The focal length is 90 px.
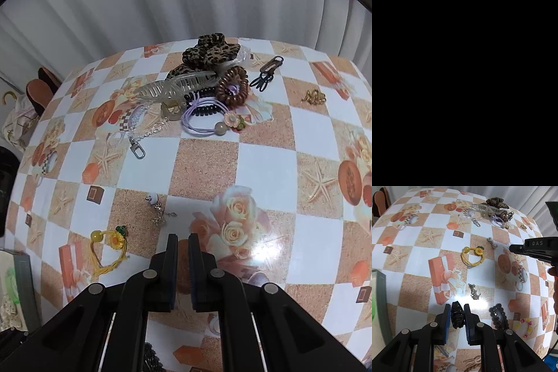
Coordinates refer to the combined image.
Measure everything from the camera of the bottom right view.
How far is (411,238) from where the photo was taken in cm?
18.2

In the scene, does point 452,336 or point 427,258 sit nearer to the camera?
point 452,336

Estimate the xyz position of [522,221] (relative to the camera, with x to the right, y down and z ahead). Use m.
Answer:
(0.285, -0.277, 0.330)

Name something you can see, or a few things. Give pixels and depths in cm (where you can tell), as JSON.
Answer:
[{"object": "black beaded clip", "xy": [499, 317], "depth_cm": 17.3}, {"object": "yellow flower hair tie", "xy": [473, 256]}, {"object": "grey-walled tray", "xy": [380, 300], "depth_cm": 11.3}, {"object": "silver chain", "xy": [473, 292]}]

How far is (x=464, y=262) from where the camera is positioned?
196mm

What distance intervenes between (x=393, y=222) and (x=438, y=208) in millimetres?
149

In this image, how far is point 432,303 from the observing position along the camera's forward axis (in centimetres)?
15.9

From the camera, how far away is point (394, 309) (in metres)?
0.136

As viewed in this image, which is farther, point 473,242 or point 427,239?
point 473,242

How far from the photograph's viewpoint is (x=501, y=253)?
0.747ft

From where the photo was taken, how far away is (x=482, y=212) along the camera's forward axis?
0.265m

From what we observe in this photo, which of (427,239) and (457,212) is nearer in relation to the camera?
(427,239)

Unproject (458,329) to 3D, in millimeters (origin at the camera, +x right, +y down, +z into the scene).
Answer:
(-10, 95, 157)

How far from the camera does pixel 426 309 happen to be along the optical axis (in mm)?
153

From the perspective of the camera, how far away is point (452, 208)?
0.791ft

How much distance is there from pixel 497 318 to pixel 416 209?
37.7 cm

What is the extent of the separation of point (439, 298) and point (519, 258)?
243 mm

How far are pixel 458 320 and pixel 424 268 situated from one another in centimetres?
12.3
